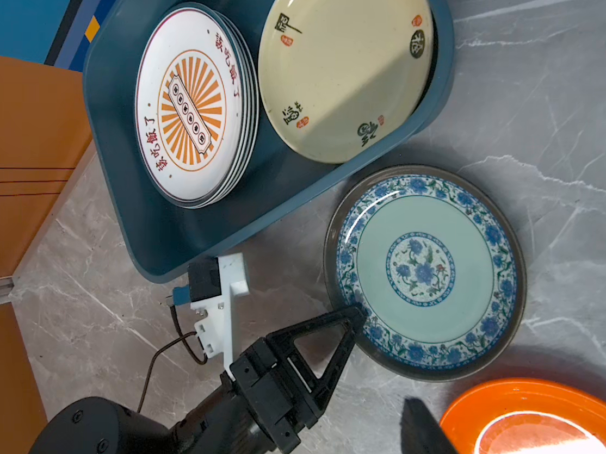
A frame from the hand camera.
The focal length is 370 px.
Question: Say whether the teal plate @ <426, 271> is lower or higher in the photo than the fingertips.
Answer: higher

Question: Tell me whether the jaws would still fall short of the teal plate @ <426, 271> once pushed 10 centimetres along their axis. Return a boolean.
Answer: true

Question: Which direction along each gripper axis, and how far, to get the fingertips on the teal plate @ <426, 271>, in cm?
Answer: right: 8.3 centimetres, then down: 8.1 centimetres, then forward: 17.1 centimetres

